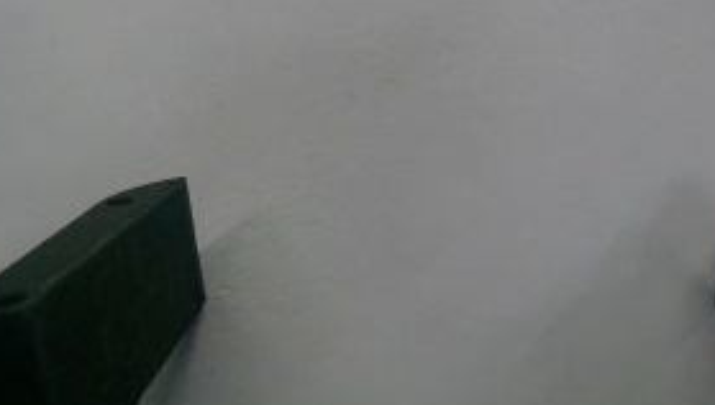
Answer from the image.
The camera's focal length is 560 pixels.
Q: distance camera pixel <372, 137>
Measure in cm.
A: 11
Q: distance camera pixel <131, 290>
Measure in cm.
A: 8
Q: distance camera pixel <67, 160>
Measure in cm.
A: 12
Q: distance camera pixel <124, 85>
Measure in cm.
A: 12
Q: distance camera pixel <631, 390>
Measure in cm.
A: 9
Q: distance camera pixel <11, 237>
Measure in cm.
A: 11
